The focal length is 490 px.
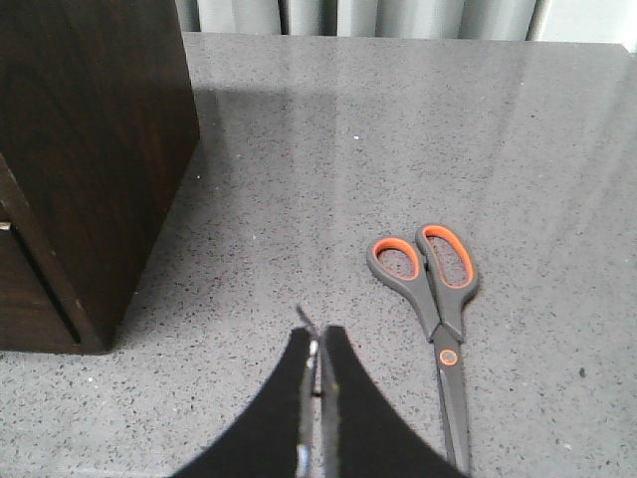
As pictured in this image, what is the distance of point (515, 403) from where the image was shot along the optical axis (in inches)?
11.36

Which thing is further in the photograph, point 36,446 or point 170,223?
point 170,223

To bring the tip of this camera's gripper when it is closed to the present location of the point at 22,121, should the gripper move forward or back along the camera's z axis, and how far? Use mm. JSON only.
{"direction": "forward", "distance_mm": 98}

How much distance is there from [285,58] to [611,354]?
0.482 meters

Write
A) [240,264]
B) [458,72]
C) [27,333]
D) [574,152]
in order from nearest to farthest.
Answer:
[27,333]
[240,264]
[574,152]
[458,72]

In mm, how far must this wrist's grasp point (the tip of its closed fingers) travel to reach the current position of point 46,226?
181

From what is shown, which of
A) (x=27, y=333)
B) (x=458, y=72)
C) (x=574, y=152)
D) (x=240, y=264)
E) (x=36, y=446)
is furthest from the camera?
(x=458, y=72)

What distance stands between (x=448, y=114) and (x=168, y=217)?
30.9 cm

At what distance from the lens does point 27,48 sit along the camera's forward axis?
21.6cm

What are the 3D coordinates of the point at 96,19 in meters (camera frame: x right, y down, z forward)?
(-0.125, -0.116, 0.273)

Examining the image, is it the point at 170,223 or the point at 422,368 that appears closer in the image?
the point at 422,368

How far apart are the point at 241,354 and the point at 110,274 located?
96mm

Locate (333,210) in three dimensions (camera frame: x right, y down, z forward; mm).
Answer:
(10, -15, 411)

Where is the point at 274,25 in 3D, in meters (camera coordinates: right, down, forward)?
(-0.065, -0.276, 0.665)

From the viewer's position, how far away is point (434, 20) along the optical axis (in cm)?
65.9

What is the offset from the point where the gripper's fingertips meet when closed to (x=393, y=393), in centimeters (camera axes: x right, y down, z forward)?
(4.2, 6.7, 17.6)

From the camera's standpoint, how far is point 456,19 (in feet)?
2.192

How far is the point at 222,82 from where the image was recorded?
0.573 metres

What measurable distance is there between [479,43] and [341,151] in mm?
307

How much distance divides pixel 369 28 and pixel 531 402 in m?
0.547

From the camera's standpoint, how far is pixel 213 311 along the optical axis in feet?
1.100

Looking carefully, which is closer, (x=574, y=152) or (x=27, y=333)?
(x=27, y=333)

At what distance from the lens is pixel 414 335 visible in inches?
12.73

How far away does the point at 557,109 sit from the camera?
52.9 cm

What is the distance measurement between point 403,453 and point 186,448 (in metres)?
0.237

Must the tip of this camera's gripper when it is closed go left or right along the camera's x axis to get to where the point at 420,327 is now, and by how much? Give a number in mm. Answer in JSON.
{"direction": "right", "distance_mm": 65}

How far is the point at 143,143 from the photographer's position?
34.6 centimetres
